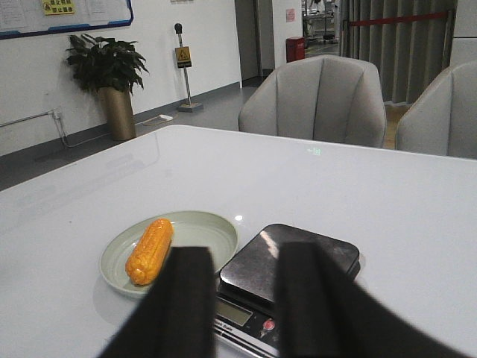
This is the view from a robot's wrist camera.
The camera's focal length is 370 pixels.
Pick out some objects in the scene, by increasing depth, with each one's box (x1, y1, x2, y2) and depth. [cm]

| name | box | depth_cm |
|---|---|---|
| black digital scale | [214, 224, 360, 357] | 39.5 |
| orange corn cob | [125, 219, 174, 286] | 48.3 |
| light green plate | [100, 211, 238, 298] | 60.4 |
| gray upholstered chair | [396, 61, 477, 159] | 100.3 |
| gray upholstered chair | [238, 55, 386, 147] | 117.5 |

